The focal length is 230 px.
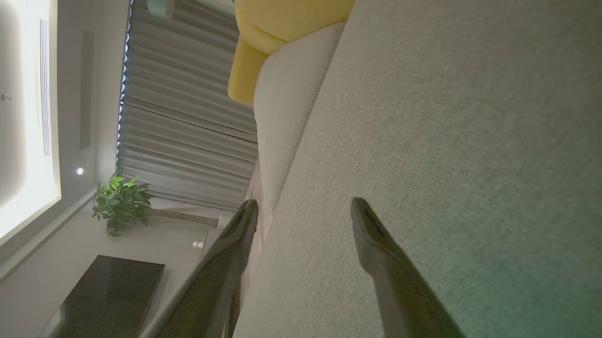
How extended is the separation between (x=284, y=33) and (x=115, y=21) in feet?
9.80

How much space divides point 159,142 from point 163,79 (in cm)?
93.0

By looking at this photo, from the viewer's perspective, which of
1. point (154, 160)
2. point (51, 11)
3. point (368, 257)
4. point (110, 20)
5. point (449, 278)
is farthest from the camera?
point (154, 160)

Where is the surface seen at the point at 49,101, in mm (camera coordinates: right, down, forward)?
(-2574, -889, 2231)

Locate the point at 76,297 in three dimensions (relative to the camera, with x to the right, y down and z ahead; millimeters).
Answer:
(-2082, 1015, 2048)

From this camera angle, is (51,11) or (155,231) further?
(155,231)

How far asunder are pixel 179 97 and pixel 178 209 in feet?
5.65

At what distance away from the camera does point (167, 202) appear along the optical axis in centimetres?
384.6

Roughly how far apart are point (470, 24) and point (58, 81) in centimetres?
364.0

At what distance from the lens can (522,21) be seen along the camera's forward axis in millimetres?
105

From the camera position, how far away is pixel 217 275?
2.71 inches

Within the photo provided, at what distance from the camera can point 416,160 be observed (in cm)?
14.7

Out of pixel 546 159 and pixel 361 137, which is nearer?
pixel 546 159

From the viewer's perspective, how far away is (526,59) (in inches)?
3.99

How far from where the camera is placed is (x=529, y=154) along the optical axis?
95 millimetres

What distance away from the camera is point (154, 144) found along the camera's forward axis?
11.492ft

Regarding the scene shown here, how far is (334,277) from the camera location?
19.7 centimetres

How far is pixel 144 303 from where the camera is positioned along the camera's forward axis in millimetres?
2253

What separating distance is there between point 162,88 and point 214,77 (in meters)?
0.73

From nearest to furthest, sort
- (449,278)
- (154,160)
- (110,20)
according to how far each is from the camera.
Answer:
(449,278) → (110,20) → (154,160)

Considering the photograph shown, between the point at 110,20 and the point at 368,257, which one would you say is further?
the point at 110,20

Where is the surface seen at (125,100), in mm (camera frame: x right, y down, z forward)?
(-2460, -1231, 3175)

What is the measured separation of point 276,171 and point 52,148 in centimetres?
321.9
